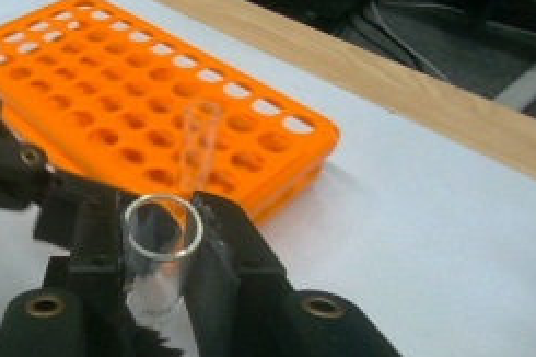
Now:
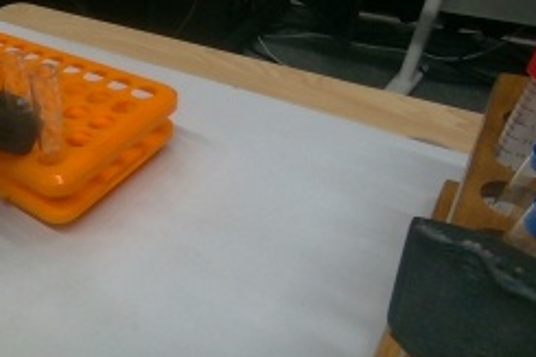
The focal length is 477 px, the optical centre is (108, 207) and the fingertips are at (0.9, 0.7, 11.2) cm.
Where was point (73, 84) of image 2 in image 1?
[211, 98]
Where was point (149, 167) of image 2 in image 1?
[286, 208]
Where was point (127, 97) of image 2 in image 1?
[279, 127]
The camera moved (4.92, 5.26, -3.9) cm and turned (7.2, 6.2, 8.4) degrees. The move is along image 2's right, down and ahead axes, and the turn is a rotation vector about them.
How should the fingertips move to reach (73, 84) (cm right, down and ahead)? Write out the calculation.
Same point in image 1: (211, 98)
Lens distortion: small
Corrected for the turn = (211, 98) rotated by (-7.2, -6.2, -8.4) degrees = (144, 151)
Parallax in x = 144 - 73 = 71 px
Pixels from centre = 144 - 108 = 36 px
Depth = (focal length * move right - pixels from centre * move ahead) / parallax = (477 * 4.92 - 36 * (-3.9)) / 71 = (2346.84 - (-140.4)) / 71 = 2487.24 / 71 = 35.0 cm
Right of the camera = (x - centre x) * depth / focal length = (73 - 108) * 35.0 / 477 = -2.6 cm
Down from the camera = (y - centre y) * depth / focal length = (84 - 207) * 35.0 / 477 = -9.0 cm
From the fingertips = (right, down, depth) - fingertips = (-2.6, -9.0, 35.0) - (0.9, 0.7, 11.2) = (-3.5, -9.7, 23.8) cm
Would the fingertips close on that exact spot? no
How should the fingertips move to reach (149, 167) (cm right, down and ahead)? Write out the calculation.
Same point in image 1: (286, 208)
Lens distortion: small
Corrected for the turn = (286, 208) rotated by (-7.2, -6.2, -8.4) degrees = (233, 245)
Parallax in x = 233 - 149 = 84 px
Pixels from centre = 233 - 108 = 125 px
Depth = (focal length * move right - pixels from centre * move ahead) / parallax = (477 * 4.92 - 125 * (-3.9)) / 84 = (2346.84 - (-487.5)) / 84 = 2834.34 / 84 = 33.7 cm
Right of the camera = (x - centre x) * depth / focal length = (149 - 108) * 33.7 / 477 = 2.9 cm
Down from the camera = (y - centre y) * depth / focal length = (167 - 207) * 33.7 / 477 = -2.8 cm
From the fingertips = (right, down, depth) - fingertips = (2.9, -2.8, 33.7) - (0.9, 0.7, 11.2) = (2.0, -3.5, 22.5) cm
Would the fingertips close on that exact spot? no
